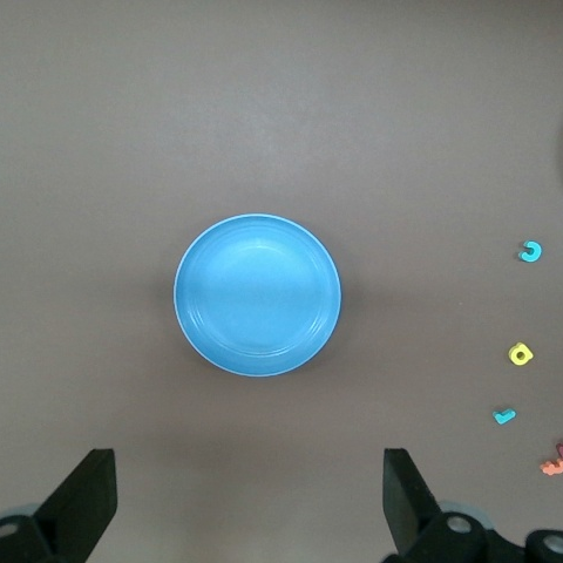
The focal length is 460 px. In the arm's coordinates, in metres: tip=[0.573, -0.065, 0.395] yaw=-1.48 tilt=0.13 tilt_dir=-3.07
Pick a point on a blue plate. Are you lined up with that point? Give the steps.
Blue plate: at (256, 284)
Spot straight below the gripper: (271, 266)
Error right in the picture: about -0.019 m
Error up in the picture: about -0.022 m
Picture right, in the arm's axes = (cos(yaw), sin(yaw)) = (cos(-1.48), sin(-1.48)) = (0.091, -0.996)
Picture up, in the arm's axes = (-sin(yaw), cos(yaw)) = (0.996, 0.091)
Move = error right * picture right + error up * picture up = -0.019 * (0.091, -0.996) + (-0.022) * (0.996, 0.091) = (-0.024, 0.017) m
Goal = tip + move = (0.573, -0.065) + (-0.024, 0.017) = (0.549, -0.048) m
Length of the move = sqrt((-0.024)^2 + 0.017^2) = 0.029 m
Lined up (within 0.02 m)? 0.029 >= 0.02, so no
